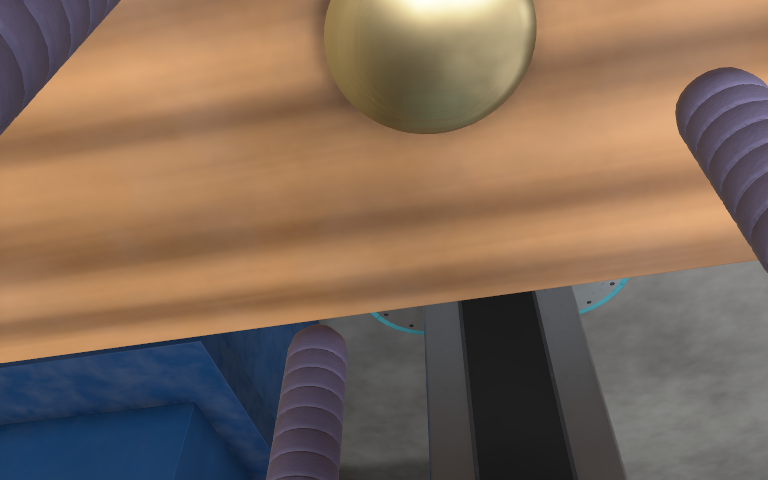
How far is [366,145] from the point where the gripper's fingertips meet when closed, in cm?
10.8

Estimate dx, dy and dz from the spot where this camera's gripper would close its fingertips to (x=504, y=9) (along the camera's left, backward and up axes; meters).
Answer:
(-0.036, -0.056, 0.051)

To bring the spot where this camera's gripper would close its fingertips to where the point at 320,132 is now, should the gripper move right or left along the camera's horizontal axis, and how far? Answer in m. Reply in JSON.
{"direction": "left", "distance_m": 0.026}

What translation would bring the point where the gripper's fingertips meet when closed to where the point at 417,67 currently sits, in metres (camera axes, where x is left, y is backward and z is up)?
(-0.010, -0.069, 0.037)

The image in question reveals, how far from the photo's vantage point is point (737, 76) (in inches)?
4.56

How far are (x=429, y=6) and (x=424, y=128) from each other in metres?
0.044

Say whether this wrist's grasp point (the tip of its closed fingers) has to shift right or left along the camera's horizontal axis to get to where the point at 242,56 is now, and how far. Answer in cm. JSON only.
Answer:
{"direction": "left", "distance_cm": 5.2}

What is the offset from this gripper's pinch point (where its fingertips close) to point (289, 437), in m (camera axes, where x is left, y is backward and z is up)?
(0.024, -0.008, -0.067)

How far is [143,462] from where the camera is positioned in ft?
3.099

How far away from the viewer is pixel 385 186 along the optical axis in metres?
0.259

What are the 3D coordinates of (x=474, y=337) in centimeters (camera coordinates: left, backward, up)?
(-14.1, -97.1, -15.1)

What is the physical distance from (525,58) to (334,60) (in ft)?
0.209

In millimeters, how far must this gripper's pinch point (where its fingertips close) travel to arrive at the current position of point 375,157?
111

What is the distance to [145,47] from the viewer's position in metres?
0.220

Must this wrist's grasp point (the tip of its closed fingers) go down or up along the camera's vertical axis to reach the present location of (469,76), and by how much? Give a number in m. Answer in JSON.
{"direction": "up", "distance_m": 0.034}

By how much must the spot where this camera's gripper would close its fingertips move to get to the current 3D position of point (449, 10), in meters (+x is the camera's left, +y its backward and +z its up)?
(-0.019, -0.056, 0.051)

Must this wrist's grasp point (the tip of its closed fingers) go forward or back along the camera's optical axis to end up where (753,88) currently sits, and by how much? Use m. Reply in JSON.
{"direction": "back", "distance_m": 0.027}

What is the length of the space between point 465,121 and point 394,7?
0.048m

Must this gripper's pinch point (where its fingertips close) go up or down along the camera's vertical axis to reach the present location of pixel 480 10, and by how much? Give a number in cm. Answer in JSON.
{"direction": "up", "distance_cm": 5.1}

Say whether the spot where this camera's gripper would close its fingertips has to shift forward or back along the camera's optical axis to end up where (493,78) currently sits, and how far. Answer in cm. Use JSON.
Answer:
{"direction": "forward", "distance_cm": 7.1}
